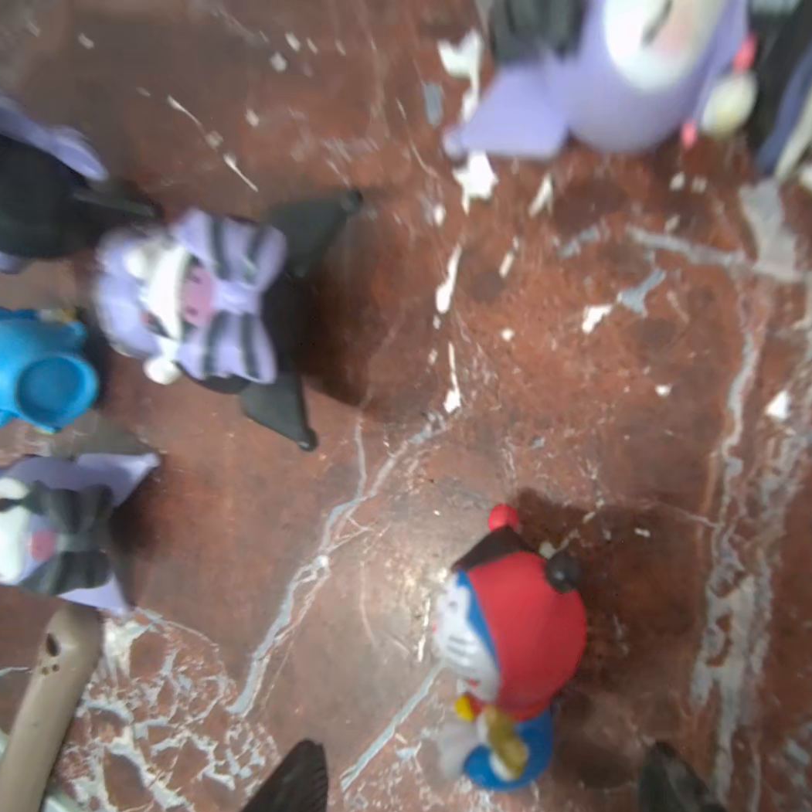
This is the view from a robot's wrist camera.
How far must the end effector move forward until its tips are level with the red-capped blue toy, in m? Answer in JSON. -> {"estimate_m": 0.009}
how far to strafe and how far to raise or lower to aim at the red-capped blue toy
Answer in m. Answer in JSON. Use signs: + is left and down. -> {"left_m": -0.008, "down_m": -0.025}
